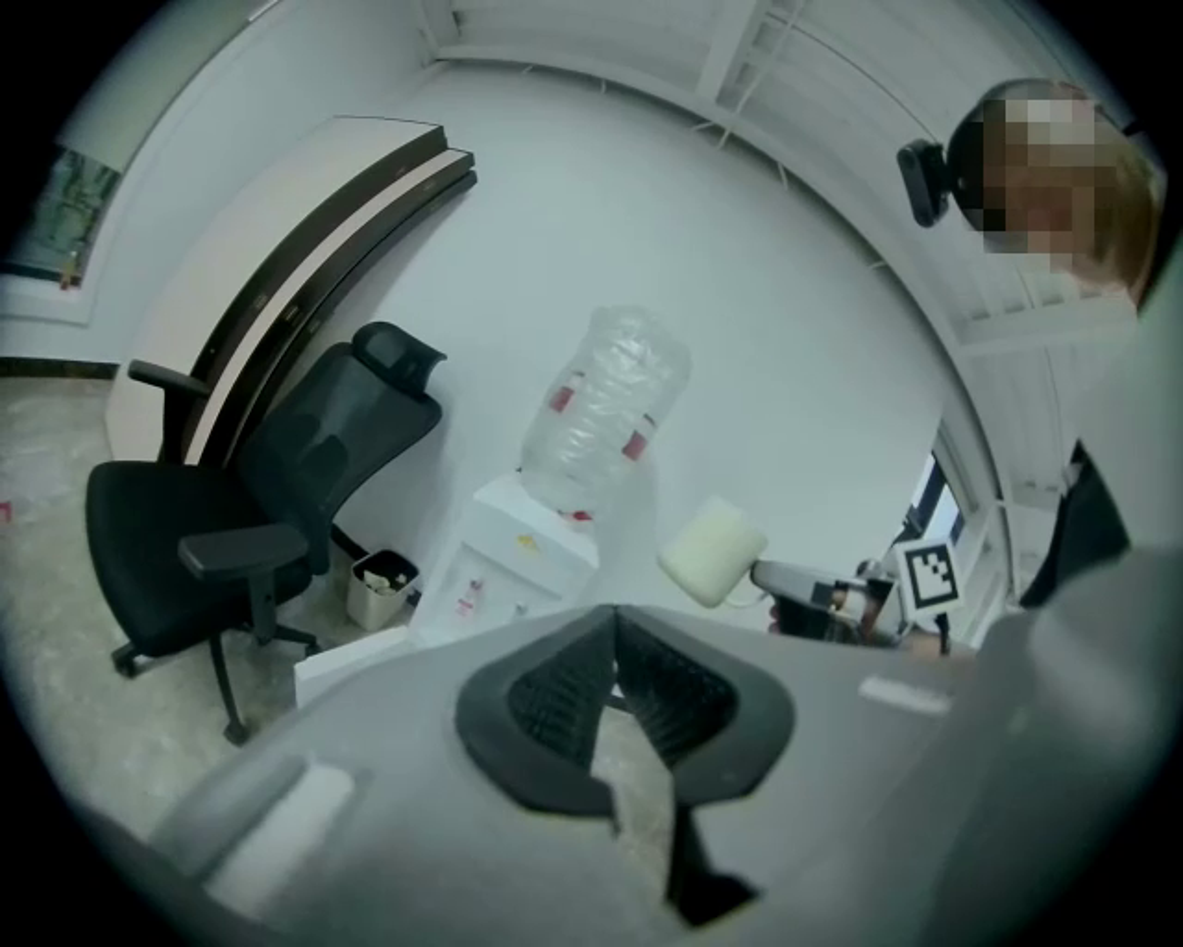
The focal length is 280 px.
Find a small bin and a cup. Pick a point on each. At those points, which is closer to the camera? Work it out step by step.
Small bin: pixel (383, 585), depth ≈ 82.4 cm
Cup: pixel (712, 550), depth ≈ 24.6 cm
Compare the depths: 24.6 < 82.4
Answer: cup
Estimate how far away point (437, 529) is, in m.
0.966
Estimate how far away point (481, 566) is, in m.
0.532
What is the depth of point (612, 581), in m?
1.012
